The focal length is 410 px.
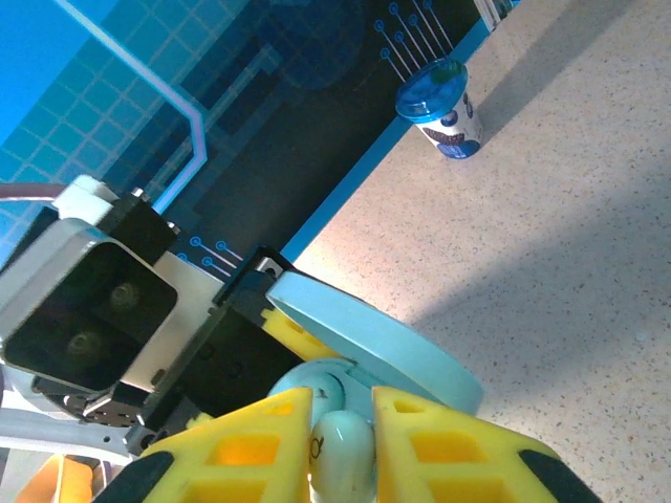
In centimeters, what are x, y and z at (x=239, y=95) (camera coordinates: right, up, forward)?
(-14.7, 24.2, 61.8)

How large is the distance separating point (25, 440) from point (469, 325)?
16.22 inches

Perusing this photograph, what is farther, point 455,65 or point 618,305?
point 455,65

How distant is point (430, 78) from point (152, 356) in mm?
492

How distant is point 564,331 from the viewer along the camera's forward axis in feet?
1.180

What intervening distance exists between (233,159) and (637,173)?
531 millimetres

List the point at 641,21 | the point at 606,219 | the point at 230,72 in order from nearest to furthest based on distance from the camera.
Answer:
the point at 606,219, the point at 641,21, the point at 230,72

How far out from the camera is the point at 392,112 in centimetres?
74.3

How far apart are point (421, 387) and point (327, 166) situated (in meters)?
0.677

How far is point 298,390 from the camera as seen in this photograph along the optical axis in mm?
87

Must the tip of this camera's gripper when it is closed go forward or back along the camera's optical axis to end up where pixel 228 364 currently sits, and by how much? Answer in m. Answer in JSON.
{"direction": "forward", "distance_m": 0.062}

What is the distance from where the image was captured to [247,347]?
0.161m

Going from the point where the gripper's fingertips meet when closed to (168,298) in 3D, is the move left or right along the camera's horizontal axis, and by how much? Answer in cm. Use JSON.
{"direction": "left", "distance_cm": 5.9}

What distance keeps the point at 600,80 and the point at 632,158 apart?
13.8 centimetres

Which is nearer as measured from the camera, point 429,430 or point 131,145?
point 429,430

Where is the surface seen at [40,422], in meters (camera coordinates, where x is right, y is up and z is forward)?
(-0.251, -0.141, 0.343)

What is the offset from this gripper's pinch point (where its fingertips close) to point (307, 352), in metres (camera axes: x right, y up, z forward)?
(-0.011, 0.003, 0.042)

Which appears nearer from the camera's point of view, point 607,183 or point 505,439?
point 505,439

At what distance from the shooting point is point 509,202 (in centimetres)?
47.2

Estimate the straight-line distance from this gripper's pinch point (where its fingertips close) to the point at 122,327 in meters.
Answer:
0.079

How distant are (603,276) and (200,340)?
357 millimetres

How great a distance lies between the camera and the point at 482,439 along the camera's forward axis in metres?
0.066

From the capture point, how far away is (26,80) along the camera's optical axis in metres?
0.503

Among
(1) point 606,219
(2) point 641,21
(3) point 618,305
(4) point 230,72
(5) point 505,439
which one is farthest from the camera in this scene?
(4) point 230,72

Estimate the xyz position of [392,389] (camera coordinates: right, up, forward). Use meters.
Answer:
(0.012, -0.028, 0.087)

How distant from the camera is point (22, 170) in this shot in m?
0.538

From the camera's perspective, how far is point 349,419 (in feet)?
0.277
